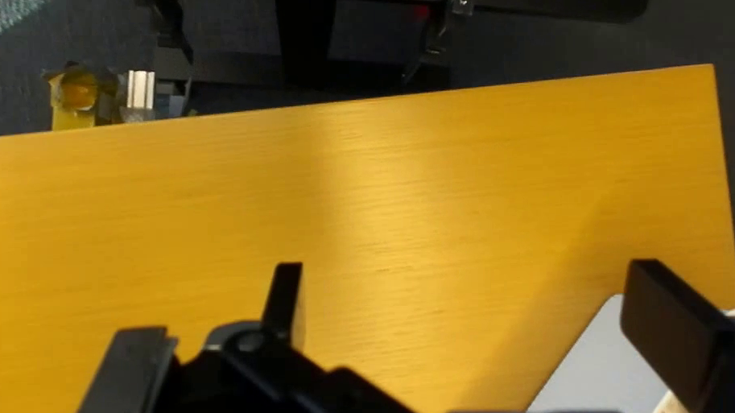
Query: depth from camera for the yellow tabletop at x=394, y=175
Use a full sentence.
Result: The estimated depth of the yellow tabletop at x=394, y=175 from the camera is 56.0 centimetres.
Query: depth from camera for the point at x=44, y=348
Use a full sentence.
Result: The estimated depth of the point at x=44, y=348 from the camera is 52.1 centimetres.
Query: depth from camera for the point at x=548, y=331
Use a full sentence.
Result: The estimated depth of the point at x=548, y=331 from the camera is 56.7 centimetres.
Query: depth from camera for the point at x=670, y=200
Use a full sentence.
Result: The estimated depth of the point at x=670, y=200 from the camera is 58.6 centimetres.
